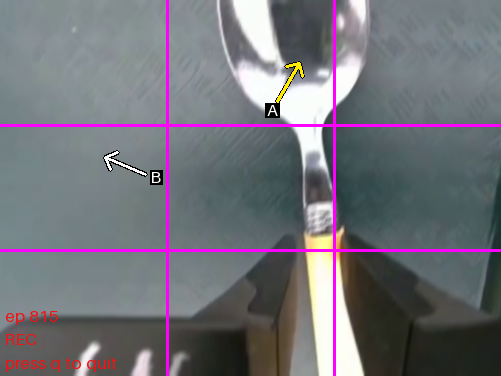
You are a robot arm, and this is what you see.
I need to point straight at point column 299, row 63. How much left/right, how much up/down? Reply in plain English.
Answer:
Relative to where the gripper currently aims, point column 299, row 63 lies 0.6 cm to the left and 5.6 cm up.
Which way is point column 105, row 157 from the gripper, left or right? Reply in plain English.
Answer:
With the gripper as reference, point column 105, row 157 sits to the left.
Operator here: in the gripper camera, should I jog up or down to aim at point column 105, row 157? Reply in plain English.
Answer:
In the camera picture, the vertical way to aim at point column 105, row 157 is up.
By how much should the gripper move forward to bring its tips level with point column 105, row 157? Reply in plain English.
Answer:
The approach depth from the fingertips to point column 105, row 157 is about 1.2 cm.
